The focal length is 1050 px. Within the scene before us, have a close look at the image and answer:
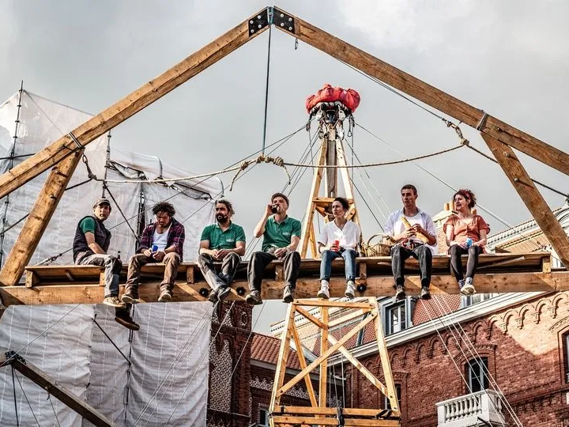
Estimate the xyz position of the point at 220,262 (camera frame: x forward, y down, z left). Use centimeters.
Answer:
(1323, 62, 81)

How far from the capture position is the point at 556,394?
26009 millimetres

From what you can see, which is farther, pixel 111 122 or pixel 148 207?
pixel 148 207

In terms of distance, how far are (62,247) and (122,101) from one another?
8.71 m

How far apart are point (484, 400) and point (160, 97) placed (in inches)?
623

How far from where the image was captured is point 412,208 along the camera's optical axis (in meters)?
14.2

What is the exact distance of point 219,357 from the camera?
2790 cm

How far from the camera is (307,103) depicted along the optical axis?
68.8 feet

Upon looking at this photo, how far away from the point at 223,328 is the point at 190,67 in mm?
15647

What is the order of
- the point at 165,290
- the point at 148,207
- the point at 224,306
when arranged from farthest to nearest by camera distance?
1. the point at 224,306
2. the point at 148,207
3. the point at 165,290

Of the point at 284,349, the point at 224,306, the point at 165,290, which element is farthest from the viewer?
the point at 224,306

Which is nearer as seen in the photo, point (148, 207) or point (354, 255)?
point (354, 255)

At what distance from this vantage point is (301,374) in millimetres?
16905

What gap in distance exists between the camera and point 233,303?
1101 inches

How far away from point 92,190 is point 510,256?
11864 millimetres

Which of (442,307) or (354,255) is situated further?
(442,307)

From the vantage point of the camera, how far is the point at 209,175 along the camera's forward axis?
13.9 metres

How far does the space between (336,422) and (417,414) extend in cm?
1298

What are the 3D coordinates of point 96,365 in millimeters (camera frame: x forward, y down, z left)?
(21944, 3179, 3921)

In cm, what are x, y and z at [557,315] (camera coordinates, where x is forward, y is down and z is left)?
(2665, 258, -694)

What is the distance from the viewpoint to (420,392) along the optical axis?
29.4m

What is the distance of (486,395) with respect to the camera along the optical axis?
1043 inches

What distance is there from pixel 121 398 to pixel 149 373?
0.97 metres
